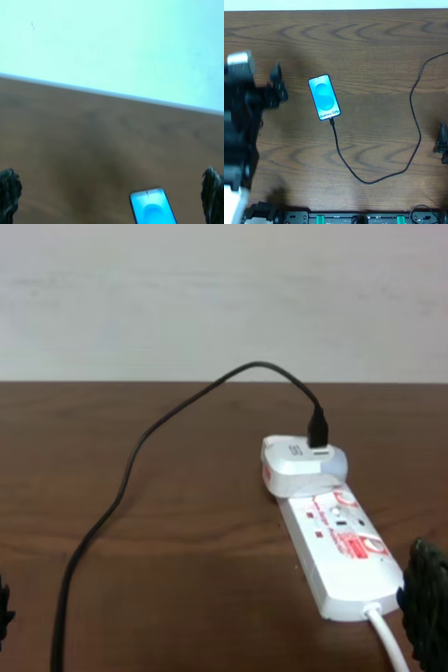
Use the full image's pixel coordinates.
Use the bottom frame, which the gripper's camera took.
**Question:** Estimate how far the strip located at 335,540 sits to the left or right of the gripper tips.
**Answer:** 10.3 cm to the right

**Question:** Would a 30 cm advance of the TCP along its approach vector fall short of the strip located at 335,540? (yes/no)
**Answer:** no

